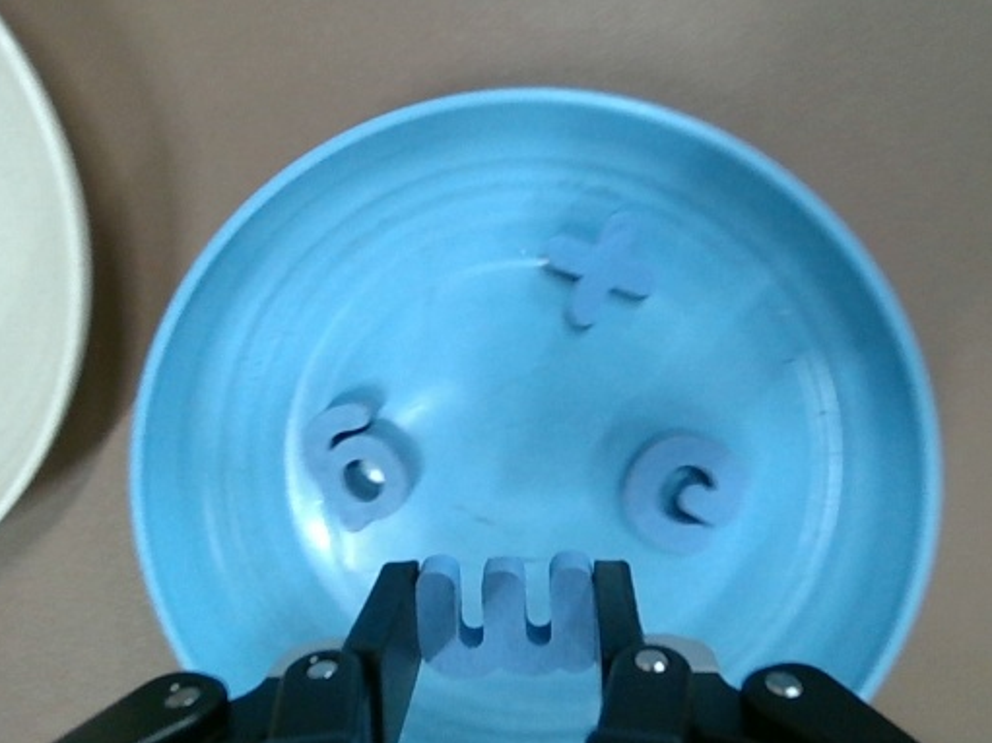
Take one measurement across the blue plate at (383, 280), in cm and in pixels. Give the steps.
Real span ~ 19.1 cm
Opposite edges: (141, 388), (929, 393)
Span in pixels = sqrt((929 - 141)**2 + (393 - 388)**2) = 788 px
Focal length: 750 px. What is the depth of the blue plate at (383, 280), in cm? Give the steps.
Depth = focal length * real span / span in pixels = 750 * 19.1 / 788 = 18.2 cm
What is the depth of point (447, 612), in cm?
14.5
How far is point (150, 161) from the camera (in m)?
0.203
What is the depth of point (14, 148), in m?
0.196
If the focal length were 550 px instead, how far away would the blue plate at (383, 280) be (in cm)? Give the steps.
Depth = focal length * real span / span in pixels = 550 * 19.1 / 788 = 13.3 cm
